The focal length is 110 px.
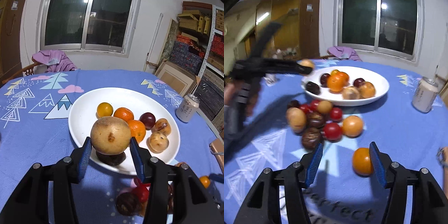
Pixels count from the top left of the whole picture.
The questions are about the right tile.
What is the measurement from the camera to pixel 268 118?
9.26 inches

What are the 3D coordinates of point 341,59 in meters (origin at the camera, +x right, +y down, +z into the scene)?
(0.046, -0.598, 1.101)

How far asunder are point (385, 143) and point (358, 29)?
157.0 centimetres

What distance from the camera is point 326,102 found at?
0.207 m

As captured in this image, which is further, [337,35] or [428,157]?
[337,35]

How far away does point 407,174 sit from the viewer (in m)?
0.059

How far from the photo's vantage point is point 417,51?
88.7 cm

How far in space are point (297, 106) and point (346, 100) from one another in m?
0.104

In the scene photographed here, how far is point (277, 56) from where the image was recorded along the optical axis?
1126mm

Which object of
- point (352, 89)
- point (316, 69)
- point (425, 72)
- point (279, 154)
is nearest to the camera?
point (279, 154)

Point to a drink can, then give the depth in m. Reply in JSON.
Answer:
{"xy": [425, 95], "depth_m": 0.198}

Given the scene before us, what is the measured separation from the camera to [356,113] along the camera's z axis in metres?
0.234

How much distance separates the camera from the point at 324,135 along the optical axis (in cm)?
17.6

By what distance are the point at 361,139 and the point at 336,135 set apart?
0.047 meters

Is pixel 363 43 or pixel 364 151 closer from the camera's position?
pixel 364 151

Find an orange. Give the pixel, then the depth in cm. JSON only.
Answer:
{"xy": [362, 161], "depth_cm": 11.5}

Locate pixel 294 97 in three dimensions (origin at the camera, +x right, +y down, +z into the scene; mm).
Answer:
(-124, -45, 301)

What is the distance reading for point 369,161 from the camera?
112 millimetres

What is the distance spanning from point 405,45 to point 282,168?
162.1 centimetres
